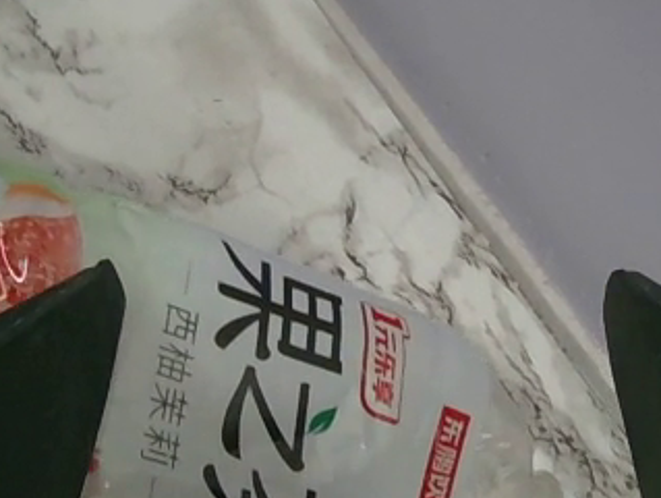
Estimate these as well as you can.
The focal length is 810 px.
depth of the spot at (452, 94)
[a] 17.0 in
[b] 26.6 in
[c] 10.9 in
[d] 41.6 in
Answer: c
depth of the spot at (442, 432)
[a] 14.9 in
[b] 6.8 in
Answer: b
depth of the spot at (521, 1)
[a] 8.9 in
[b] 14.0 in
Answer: a
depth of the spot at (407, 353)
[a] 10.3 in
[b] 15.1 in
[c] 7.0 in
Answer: c
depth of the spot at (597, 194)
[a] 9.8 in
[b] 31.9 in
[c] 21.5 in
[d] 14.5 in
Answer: a
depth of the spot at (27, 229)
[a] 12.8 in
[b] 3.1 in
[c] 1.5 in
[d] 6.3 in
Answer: d
